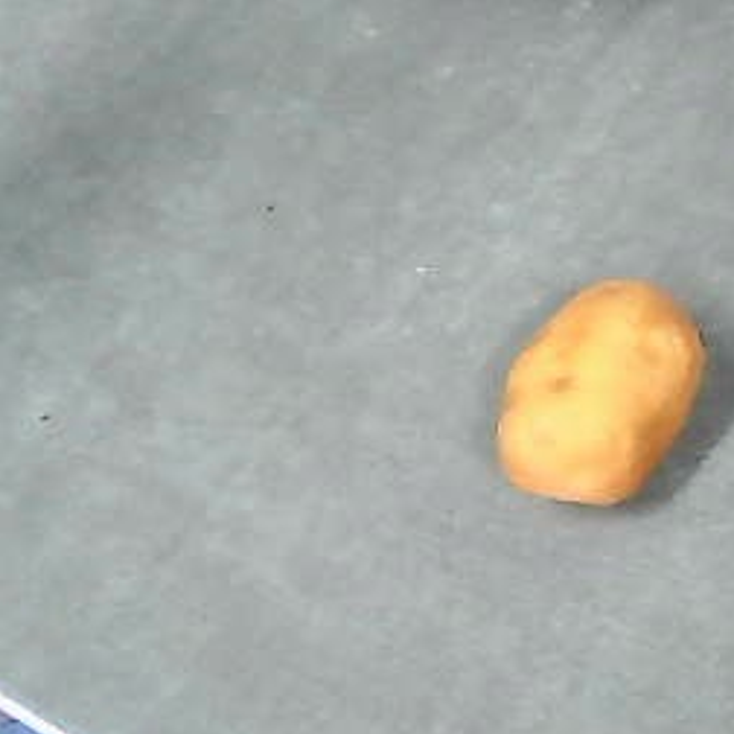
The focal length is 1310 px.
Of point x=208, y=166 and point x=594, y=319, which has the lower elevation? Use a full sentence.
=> The one that's lower is point x=208, y=166.
